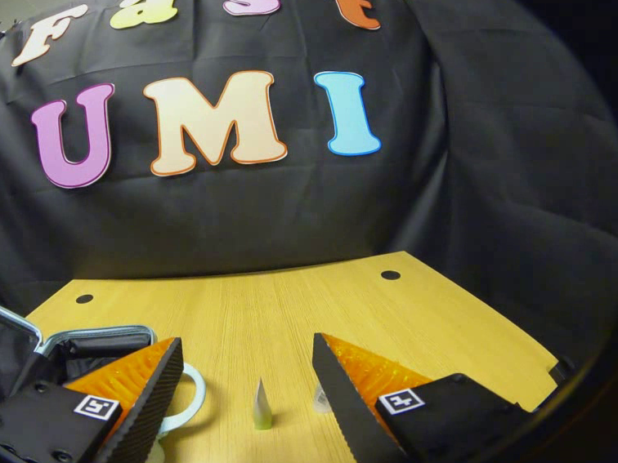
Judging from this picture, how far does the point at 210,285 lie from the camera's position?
2.161ft

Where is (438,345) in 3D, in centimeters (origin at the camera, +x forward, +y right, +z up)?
(41.2, 26.2, -23.7)

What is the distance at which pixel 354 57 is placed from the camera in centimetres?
69.5

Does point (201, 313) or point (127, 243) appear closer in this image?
point (201, 313)

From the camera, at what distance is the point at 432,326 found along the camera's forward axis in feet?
1.542

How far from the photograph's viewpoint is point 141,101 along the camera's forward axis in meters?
0.512

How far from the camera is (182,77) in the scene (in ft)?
1.781

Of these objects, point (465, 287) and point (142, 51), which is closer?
point (142, 51)

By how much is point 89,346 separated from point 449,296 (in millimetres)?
785

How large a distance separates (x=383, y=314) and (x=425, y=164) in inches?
24.50

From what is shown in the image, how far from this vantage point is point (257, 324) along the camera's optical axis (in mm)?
506

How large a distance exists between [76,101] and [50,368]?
76.5 centimetres

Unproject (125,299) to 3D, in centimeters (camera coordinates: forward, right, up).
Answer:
(54.1, -46.8, -21.0)

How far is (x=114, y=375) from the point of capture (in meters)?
0.078

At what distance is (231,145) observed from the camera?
627mm

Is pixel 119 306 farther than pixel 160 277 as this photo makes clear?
No

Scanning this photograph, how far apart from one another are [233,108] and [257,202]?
0.304 meters

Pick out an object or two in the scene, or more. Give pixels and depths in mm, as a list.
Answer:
- wooden table (286, 304): 588 mm
- green-capped tube (261, 414): 226 mm
